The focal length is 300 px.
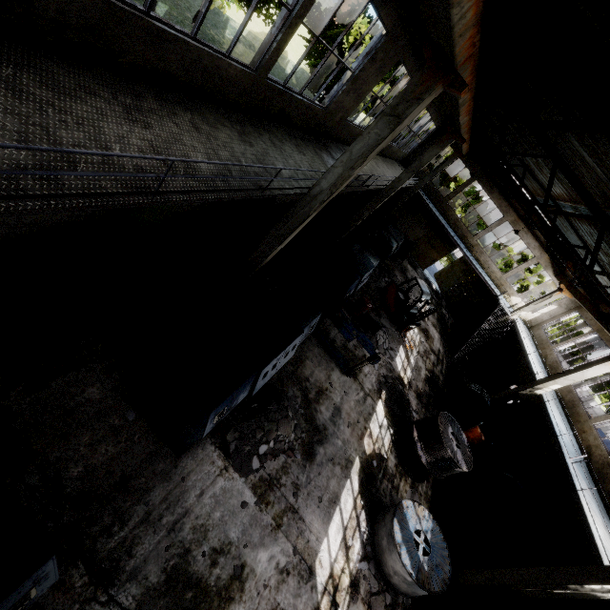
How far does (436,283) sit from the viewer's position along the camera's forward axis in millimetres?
31500

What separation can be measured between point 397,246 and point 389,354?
8.68 metres

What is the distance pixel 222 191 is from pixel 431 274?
1222 inches

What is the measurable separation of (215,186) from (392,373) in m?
12.1

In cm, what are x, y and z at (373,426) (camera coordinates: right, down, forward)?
(253, 452, 1134)

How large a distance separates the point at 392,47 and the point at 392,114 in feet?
17.6

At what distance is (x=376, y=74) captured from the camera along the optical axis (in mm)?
10445

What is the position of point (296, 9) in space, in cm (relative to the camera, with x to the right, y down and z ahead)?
(-16, -591, 609)

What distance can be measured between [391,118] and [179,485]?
864 centimetres

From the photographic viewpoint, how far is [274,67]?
108 ft

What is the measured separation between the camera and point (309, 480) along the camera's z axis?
27.0 ft

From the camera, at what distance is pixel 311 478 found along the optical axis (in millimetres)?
8305

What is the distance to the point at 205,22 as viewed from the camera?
24406 millimetres

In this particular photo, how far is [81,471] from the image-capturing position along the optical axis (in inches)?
206

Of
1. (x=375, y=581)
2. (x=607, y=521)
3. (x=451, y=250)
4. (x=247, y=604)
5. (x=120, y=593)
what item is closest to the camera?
(x=120, y=593)

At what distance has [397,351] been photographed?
52.9 ft

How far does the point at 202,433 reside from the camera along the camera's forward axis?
5.77 m

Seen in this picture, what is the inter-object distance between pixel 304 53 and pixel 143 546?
10883 millimetres

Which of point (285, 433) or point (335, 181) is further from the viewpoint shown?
point (285, 433)

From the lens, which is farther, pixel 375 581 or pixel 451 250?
pixel 451 250

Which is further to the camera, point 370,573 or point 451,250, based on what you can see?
point 451,250

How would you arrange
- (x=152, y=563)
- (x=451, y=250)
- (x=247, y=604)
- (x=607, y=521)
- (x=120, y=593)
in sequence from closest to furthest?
(x=120, y=593), (x=152, y=563), (x=247, y=604), (x=607, y=521), (x=451, y=250)

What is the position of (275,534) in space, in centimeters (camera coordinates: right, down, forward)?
(-66, 518, 690)
